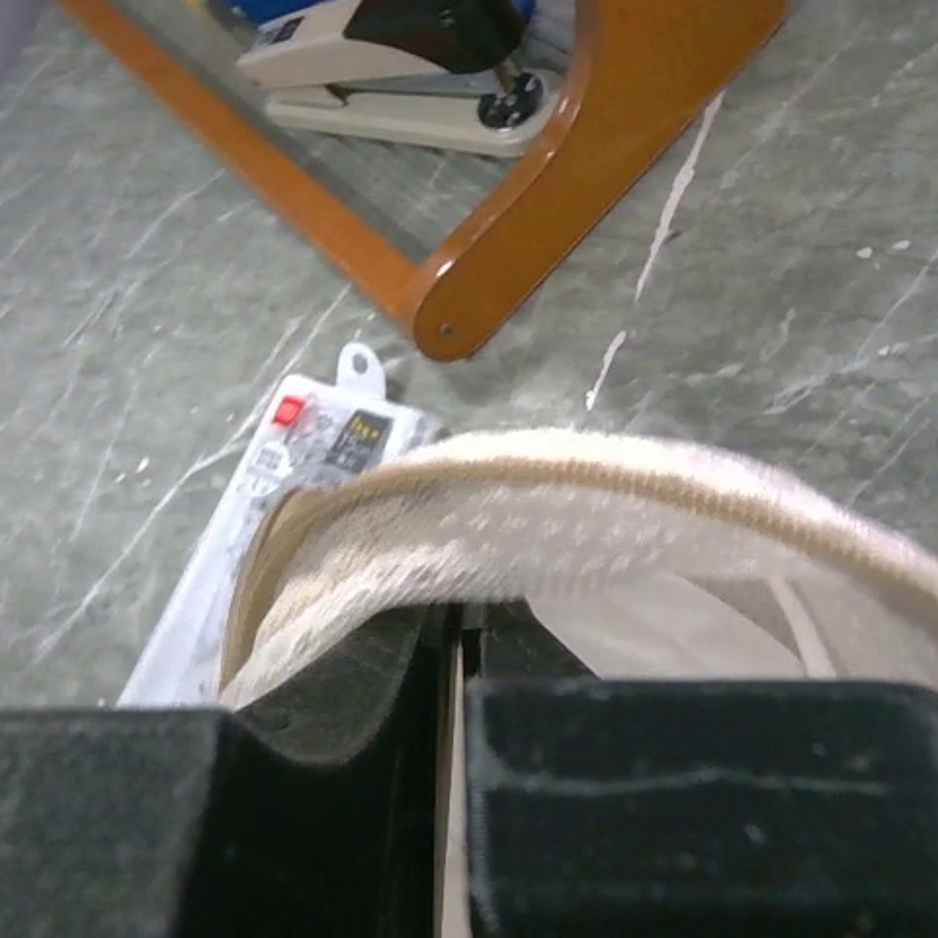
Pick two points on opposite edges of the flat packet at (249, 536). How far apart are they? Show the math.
Real span ≈ 15.9 cm
Edge pixels: (123, 689), (383, 377)
Apparent span = √((383 - 123)² + (689 - 377)²) = 406 px
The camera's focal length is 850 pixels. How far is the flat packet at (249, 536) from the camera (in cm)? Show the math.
Depth = focal length · real span / apparent span = 850 · 15.9 / 406 = 33.3 cm
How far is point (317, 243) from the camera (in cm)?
34.3
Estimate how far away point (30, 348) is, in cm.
44.2
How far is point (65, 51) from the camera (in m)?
0.545
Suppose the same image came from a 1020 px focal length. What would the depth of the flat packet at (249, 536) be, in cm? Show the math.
Depth = focal length · real span / apparent span = 1020 · 15.9 / 406 = 39.9 cm
